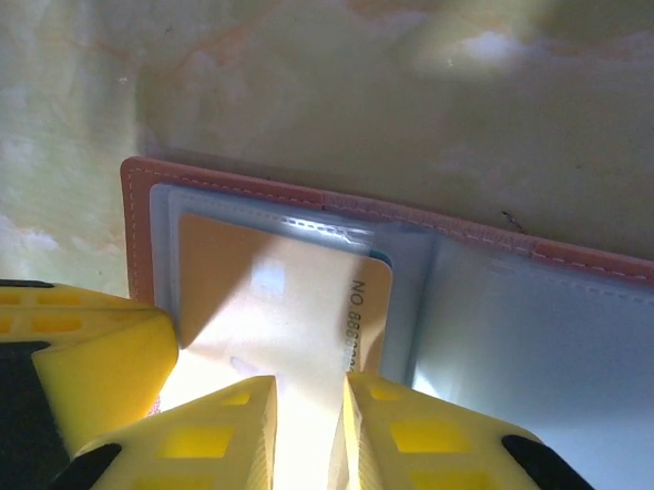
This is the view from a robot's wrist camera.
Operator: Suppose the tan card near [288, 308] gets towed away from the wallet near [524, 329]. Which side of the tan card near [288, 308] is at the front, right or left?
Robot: Left.
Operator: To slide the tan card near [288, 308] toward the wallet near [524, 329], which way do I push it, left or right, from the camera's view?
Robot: Right.
